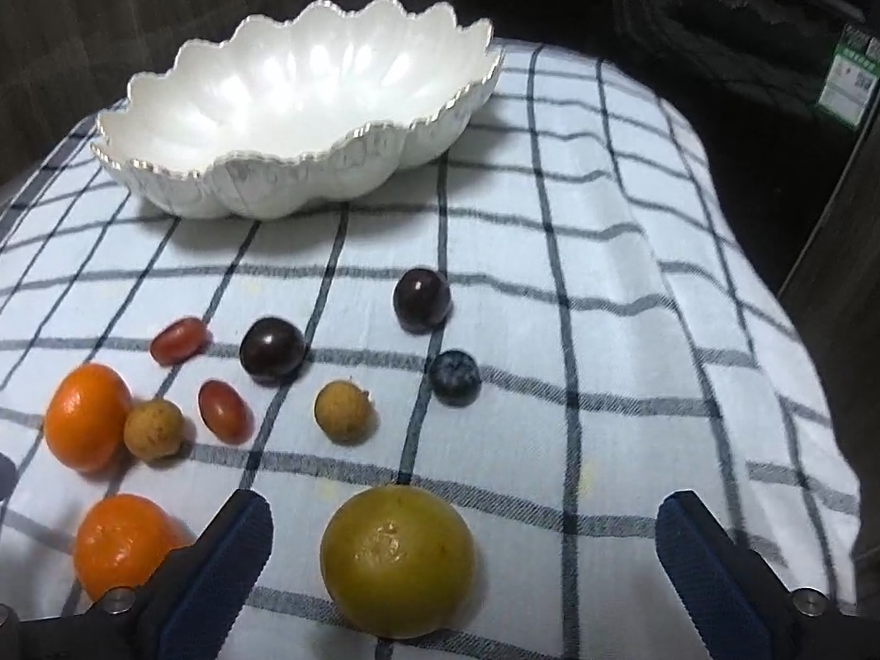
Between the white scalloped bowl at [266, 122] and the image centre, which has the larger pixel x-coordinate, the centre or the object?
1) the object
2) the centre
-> 2) the centre
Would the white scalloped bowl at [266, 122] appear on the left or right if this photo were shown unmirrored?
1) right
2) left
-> 2) left
